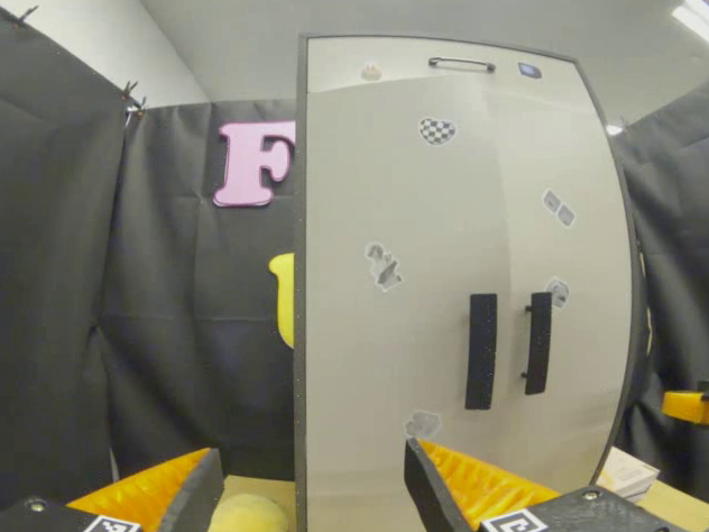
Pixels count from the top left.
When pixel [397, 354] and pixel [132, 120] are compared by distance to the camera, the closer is pixel [397, 354].
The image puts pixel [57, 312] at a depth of 62cm.
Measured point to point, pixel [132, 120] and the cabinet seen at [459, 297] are 116cm apart.
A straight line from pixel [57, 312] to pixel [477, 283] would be 87cm long.
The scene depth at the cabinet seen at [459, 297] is 37cm.
